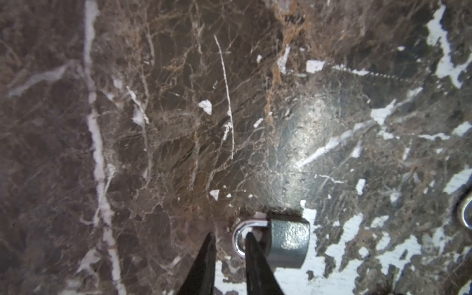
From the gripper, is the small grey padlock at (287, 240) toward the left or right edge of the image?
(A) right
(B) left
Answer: A
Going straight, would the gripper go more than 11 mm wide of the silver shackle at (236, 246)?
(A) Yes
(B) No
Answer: A
